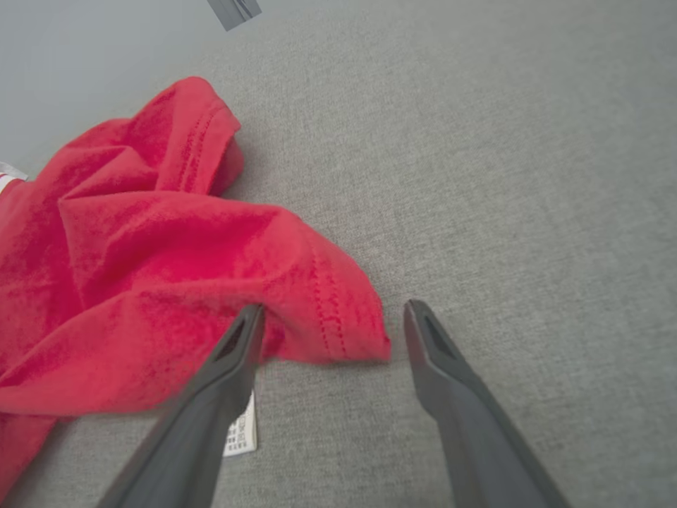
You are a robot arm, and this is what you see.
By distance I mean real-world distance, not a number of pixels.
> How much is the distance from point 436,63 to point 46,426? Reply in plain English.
It comes to 0.241 m.
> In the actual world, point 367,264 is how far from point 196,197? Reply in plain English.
It's about 0.070 m.
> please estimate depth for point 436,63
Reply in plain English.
0.171 m, roughly.
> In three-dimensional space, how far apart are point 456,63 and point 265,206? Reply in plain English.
Somewhere around 0.113 m.
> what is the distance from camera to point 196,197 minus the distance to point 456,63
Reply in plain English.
I'd say -0.030 m.
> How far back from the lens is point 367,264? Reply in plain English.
It's about 0.128 m away.
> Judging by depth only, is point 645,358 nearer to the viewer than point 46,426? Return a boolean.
true
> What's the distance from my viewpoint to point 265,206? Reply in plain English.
Around 0.124 m.
